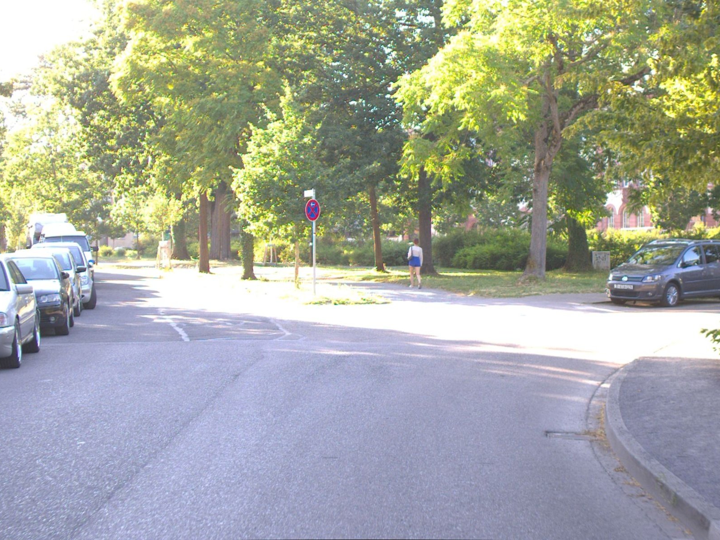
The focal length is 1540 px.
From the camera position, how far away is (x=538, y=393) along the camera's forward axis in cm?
1669

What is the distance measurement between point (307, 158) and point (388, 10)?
10.5 meters

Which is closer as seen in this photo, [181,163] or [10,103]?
[10,103]

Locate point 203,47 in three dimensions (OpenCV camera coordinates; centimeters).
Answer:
(-601, -850, 5926)

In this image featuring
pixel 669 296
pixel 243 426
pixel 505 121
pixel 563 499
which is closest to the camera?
pixel 563 499

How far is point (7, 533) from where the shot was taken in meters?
8.13

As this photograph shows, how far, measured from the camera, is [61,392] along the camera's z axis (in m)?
16.2

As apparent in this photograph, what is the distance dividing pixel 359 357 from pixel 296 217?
2748 centimetres

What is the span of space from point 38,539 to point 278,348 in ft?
46.8

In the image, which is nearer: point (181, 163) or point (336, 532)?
point (336, 532)

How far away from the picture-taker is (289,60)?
60.4 m

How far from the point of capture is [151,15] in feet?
198

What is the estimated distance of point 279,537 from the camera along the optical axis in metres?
8.18

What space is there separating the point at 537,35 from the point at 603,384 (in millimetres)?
24291

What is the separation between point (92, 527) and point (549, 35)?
36.3 meters

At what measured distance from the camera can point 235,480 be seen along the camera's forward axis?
1009 centimetres

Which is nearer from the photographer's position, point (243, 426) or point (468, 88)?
point (243, 426)

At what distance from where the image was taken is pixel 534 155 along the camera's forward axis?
52.7 meters

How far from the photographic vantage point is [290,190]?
48148 millimetres

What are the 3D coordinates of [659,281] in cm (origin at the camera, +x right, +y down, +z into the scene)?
(742, 29, 3821)

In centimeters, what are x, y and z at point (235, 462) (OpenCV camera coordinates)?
(-87, 134, 1078)

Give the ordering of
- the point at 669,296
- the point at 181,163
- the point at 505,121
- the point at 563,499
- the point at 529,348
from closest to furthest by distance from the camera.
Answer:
the point at 563,499 → the point at 529,348 → the point at 669,296 → the point at 505,121 → the point at 181,163

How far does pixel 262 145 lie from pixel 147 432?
47.8 meters
